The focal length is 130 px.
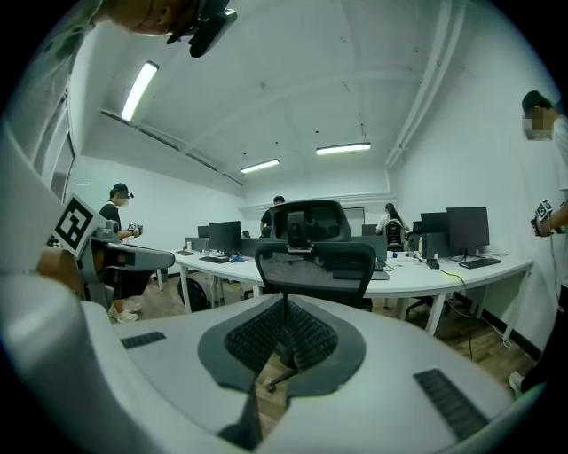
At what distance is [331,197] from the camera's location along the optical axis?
3.942 m

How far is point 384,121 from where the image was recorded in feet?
6.930

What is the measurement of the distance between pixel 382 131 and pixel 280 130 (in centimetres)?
254.6

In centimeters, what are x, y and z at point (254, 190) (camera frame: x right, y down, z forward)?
(-122.9, -149.4, 518.6)

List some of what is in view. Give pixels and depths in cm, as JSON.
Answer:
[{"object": "chair", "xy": [316, 257], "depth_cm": 48.1}]

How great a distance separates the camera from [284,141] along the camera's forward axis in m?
3.262

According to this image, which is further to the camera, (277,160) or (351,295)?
(277,160)

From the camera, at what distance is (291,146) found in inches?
136.52

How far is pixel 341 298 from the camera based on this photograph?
50.0 cm

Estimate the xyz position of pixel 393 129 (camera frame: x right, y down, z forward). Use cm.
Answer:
(260.6, -236.8, 224.9)

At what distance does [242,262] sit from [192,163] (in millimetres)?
3903

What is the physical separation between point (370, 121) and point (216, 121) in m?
3.502

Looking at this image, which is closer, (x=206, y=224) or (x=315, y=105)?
(x=315, y=105)

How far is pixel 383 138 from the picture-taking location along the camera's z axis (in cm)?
265.1

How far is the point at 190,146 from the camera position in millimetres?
2865

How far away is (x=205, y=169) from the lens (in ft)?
12.616

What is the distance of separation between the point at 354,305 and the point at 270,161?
3519 millimetres

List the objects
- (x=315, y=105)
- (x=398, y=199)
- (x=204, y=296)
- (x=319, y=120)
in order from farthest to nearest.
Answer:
(x=398, y=199) → (x=319, y=120) → (x=315, y=105) → (x=204, y=296)
